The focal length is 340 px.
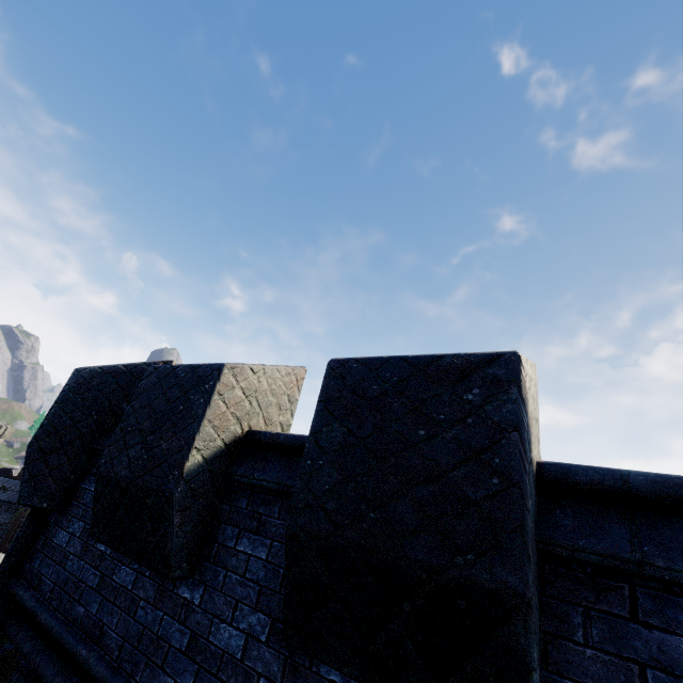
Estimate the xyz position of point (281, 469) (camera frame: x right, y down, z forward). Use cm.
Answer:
(-53, 111, 298)

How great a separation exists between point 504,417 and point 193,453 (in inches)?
98.4

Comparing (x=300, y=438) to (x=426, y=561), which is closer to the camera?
(x=426, y=561)

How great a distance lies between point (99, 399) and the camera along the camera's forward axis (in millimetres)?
4883

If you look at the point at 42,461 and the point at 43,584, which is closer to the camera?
the point at 43,584

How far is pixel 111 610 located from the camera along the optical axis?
10.4 feet

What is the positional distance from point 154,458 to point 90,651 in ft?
5.79

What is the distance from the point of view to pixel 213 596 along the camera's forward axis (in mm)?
2729

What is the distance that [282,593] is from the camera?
2.47 meters

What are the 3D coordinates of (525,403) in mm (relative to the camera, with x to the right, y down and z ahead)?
(988, 335, 1832)

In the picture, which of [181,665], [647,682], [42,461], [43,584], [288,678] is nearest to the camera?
[647,682]

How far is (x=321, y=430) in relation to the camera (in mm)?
2350

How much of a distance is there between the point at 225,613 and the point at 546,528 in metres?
2.39

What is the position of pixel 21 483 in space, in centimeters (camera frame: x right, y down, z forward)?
(-404, 180, 432)

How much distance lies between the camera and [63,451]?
4.54 metres

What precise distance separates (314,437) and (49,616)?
3.69 m

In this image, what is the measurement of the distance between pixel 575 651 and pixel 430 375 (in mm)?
1486

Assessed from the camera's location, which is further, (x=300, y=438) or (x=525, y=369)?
(x=300, y=438)

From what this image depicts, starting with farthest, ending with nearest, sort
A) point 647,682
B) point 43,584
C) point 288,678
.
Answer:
1. point 43,584
2. point 288,678
3. point 647,682

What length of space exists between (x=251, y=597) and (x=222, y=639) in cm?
35

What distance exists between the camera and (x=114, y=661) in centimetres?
289

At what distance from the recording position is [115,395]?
16.3 feet

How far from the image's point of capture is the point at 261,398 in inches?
145
